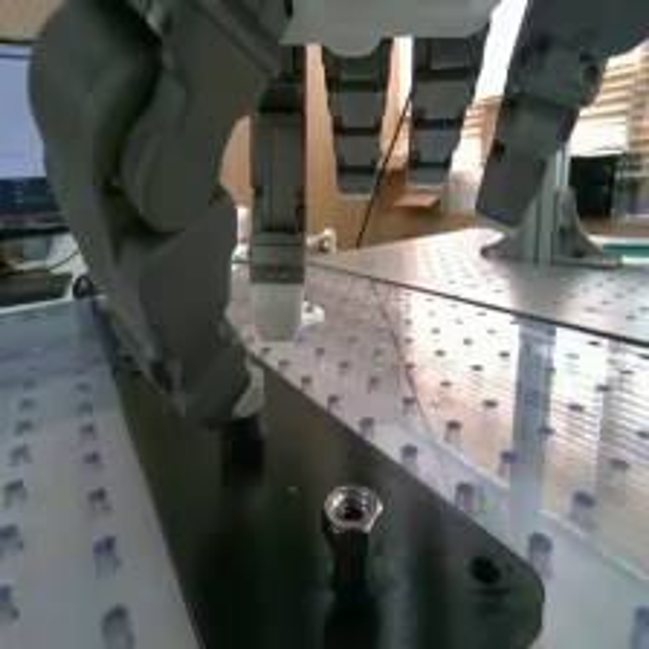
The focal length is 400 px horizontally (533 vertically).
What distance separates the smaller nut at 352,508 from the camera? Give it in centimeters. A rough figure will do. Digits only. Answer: 9
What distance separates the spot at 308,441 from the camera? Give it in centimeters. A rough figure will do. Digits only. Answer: 14
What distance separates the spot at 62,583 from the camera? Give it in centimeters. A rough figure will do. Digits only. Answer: 11
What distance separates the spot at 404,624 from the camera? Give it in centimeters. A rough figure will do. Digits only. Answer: 8
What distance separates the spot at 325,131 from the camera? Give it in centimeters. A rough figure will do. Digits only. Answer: 312
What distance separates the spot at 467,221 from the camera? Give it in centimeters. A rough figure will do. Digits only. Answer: 288
